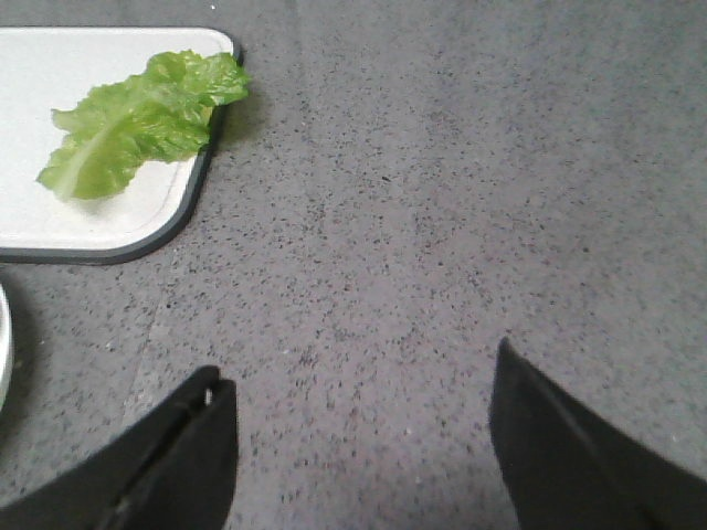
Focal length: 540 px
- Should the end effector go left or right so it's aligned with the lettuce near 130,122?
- Left
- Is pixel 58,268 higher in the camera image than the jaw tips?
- Yes
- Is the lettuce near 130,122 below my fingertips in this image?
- No
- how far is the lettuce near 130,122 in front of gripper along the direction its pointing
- Around 27.0 cm
